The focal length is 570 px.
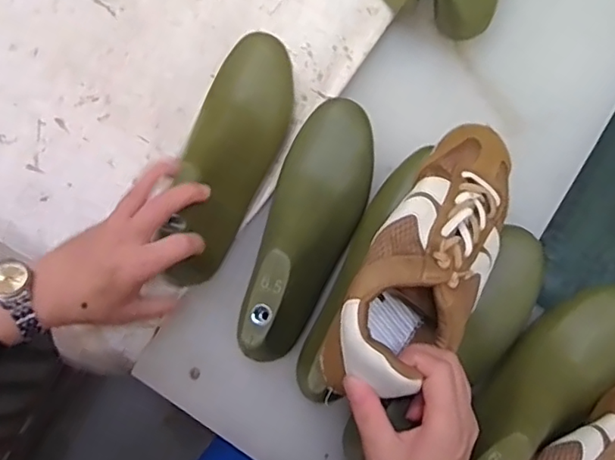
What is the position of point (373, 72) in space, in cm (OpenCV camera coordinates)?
(6.3, -15.3, 54.7)

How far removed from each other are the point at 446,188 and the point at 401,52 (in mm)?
210

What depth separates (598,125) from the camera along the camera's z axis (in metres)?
0.525

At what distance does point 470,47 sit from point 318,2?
0.157m

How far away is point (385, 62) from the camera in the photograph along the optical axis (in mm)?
548

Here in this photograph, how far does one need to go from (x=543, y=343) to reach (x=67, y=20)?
0.548m

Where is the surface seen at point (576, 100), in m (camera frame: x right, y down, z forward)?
(0.253, -0.122, 0.530)

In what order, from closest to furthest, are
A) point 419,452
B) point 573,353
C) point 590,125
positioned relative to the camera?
point 419,452 < point 573,353 < point 590,125

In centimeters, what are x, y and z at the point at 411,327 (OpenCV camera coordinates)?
(7.9, 7.4, 42.9)

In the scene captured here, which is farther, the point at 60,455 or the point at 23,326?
the point at 60,455

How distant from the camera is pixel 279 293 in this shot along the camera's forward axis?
1.398 feet

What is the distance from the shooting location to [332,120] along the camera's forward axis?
507 millimetres

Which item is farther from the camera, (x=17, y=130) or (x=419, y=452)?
(x=17, y=130)

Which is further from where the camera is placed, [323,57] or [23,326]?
[323,57]

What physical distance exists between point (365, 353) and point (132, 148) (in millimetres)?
321

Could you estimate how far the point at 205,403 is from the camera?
0.497 m

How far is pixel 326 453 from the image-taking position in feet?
1.580

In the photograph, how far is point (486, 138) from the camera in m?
0.439

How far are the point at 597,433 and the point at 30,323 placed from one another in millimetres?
413

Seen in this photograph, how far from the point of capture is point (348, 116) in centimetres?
50.9

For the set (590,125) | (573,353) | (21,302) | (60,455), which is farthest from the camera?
(60,455)

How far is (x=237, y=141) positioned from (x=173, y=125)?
0.091 metres

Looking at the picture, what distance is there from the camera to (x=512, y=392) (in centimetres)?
43.2
